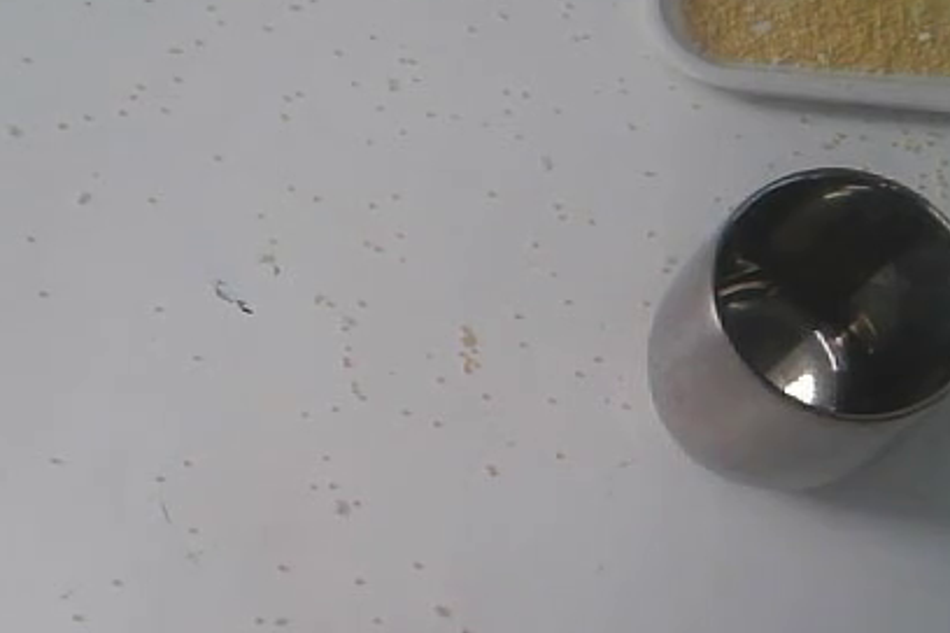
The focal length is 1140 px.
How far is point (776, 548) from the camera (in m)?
0.331
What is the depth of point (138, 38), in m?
0.378
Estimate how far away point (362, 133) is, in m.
0.369
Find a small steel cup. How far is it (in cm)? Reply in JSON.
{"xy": [818, 324], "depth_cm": 33.8}
